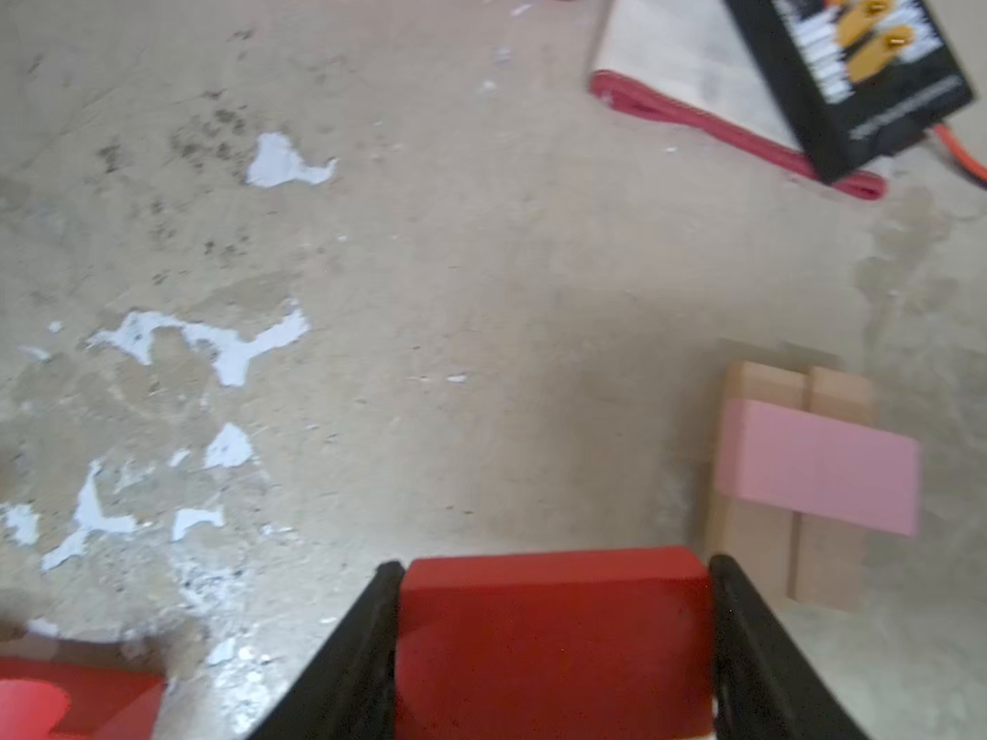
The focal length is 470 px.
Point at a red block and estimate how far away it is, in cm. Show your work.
Position in the image: (564, 645)
Endpoints: (397, 644), (712, 644)
Size in pixels = 712 − 397 = 315 px
True size ≈ 5.4 cm
Distance from the camera = focal length × true size ÷ size in pixels = 470 × 5.4 ÷ 315 = 8.1 cm
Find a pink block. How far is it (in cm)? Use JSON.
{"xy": [809, 463], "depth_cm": 14.7}
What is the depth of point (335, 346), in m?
0.17
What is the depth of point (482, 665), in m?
0.08
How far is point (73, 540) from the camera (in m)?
0.15
